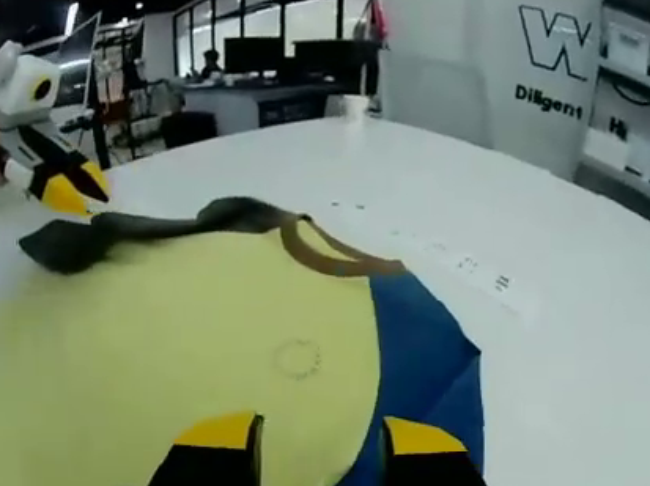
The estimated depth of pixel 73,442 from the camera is 0.137 m.
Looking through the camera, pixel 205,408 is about 0.178 m away.
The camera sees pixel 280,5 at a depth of 3.722 m.
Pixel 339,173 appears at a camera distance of 0.537 m.
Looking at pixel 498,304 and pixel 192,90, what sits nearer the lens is pixel 498,304.
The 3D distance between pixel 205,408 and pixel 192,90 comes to 2.919 m.
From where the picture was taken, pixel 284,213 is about 0.384 m away.
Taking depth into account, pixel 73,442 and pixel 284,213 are 0.314 m apart.
